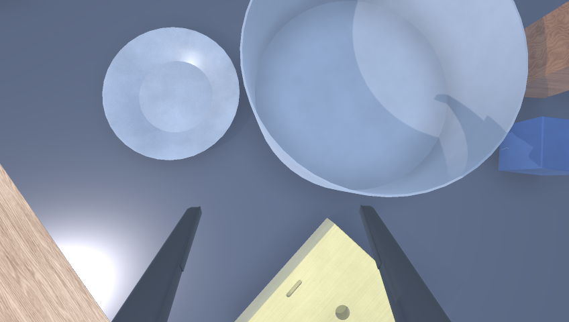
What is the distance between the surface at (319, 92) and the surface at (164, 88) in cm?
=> 18.5
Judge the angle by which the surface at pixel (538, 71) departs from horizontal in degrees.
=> 90
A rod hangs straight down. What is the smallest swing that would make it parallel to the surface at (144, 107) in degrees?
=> 89
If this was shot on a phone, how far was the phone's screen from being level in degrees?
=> 5
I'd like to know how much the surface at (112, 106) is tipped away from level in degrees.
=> 23
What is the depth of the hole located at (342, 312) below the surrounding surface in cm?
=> 1.4
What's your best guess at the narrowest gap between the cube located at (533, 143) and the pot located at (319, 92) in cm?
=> 6.8
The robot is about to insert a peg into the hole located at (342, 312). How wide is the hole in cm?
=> 1.4
